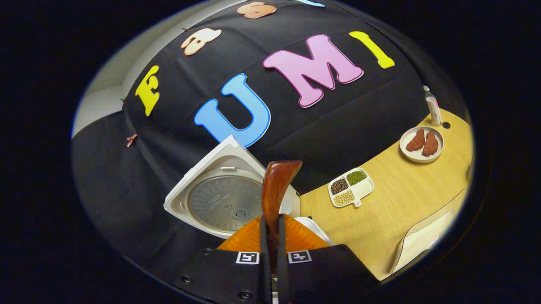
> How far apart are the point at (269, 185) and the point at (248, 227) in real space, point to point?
2.0 in
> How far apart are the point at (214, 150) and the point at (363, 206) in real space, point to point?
17.3 in
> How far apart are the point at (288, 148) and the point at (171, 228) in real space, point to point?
39.5 in
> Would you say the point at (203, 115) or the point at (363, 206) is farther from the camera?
the point at (203, 115)
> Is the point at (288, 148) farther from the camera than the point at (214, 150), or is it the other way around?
the point at (288, 148)
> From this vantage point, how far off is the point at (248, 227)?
4.2 in
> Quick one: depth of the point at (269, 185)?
4.3 in
